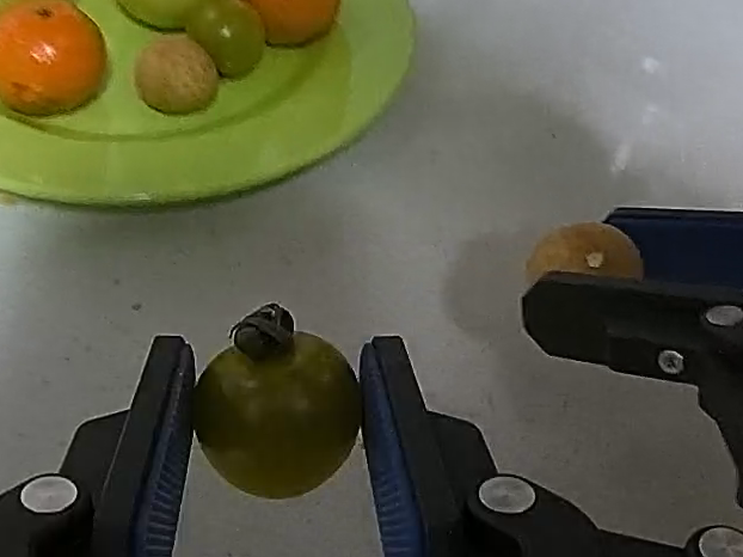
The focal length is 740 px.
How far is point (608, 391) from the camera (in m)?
0.197
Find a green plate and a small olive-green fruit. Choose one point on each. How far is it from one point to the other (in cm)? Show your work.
Green plate: at (357, 78), depth ≈ 26.5 cm
Small olive-green fruit: at (276, 415), depth ≈ 10.8 cm
Offset across the image ≈ 7.7 cm
Depth offset = 26.5 - 10.8 = 15.7 cm
Total distance = √(offset across the image² + depth offset²) = √(7.7² + 15.7²) = 17.5 cm
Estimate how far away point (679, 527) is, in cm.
16.5
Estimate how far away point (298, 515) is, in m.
0.167
